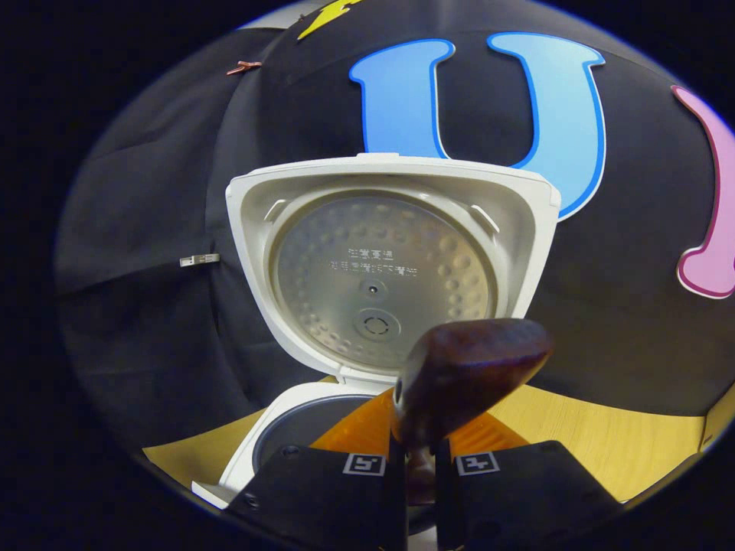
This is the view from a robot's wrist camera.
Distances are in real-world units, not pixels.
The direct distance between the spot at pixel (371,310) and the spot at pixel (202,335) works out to 23 inches.
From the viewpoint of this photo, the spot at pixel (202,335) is 21 inches away.
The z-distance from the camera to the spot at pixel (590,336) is 8 inches.
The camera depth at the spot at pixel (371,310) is 7 inches.
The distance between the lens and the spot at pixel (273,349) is 23 inches.
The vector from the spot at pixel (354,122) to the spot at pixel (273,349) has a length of 23 inches.
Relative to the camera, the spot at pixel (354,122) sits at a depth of 9 inches.
